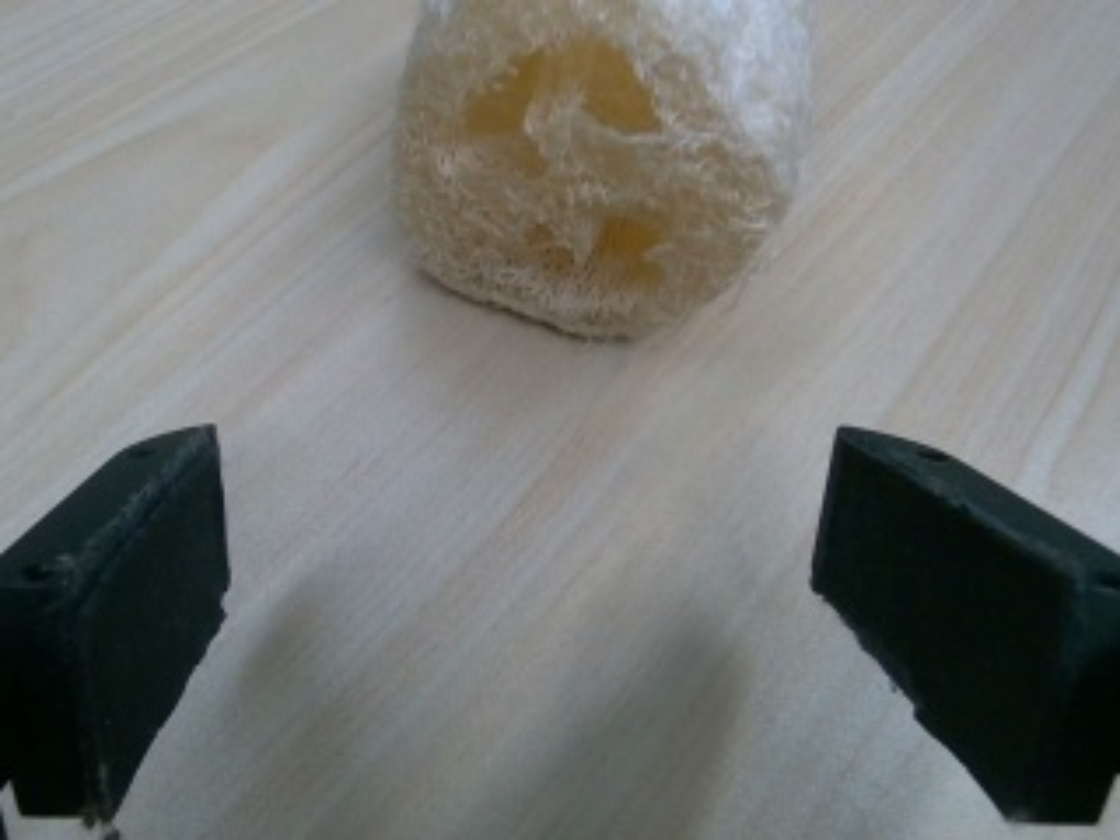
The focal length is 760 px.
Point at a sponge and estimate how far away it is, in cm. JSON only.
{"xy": [603, 159], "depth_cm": 10.6}
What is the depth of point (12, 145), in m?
0.17
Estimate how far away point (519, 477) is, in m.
0.13
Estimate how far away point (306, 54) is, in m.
0.18
